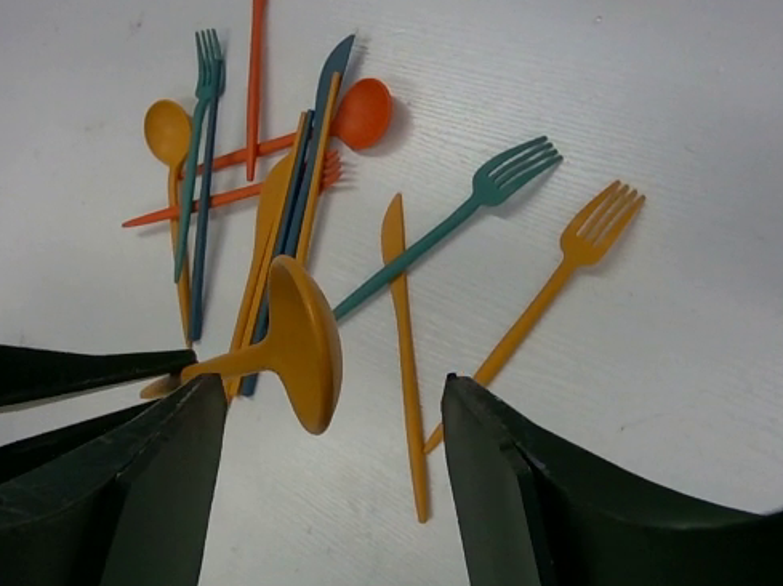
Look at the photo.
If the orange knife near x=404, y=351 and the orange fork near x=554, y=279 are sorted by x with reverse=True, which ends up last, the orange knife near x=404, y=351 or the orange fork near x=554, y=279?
The orange knife
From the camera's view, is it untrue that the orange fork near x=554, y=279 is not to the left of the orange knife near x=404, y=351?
No
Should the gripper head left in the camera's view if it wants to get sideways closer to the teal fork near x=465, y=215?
No
